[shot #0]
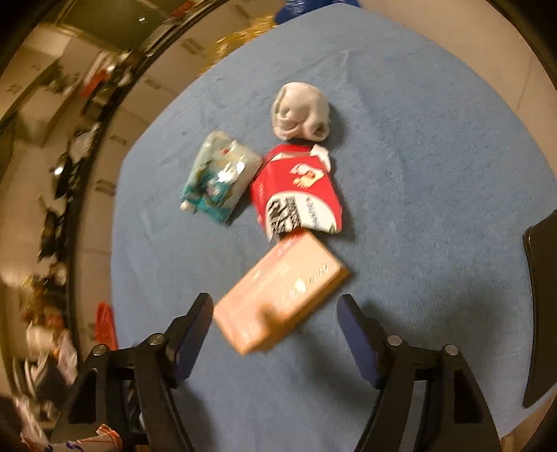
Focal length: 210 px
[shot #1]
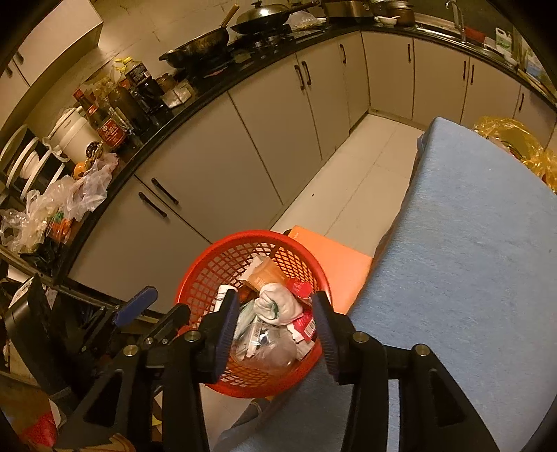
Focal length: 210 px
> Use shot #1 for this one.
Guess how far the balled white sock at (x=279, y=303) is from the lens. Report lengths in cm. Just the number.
26.4
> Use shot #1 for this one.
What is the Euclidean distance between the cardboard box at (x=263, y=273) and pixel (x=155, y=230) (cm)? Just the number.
49.9
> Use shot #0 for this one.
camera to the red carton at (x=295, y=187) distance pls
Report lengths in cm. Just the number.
15.2
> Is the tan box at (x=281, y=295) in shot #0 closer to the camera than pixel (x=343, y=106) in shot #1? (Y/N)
Y.
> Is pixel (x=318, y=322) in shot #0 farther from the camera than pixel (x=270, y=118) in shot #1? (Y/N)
N.
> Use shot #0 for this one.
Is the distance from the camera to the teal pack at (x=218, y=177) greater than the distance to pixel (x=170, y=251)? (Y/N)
N.
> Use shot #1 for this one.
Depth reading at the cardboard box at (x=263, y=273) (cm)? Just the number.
30.0
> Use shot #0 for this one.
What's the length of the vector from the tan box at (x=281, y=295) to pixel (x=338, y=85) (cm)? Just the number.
21.7
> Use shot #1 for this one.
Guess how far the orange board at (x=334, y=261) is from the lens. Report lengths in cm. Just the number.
40.4
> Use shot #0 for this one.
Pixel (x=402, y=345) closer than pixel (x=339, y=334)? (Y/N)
Y.
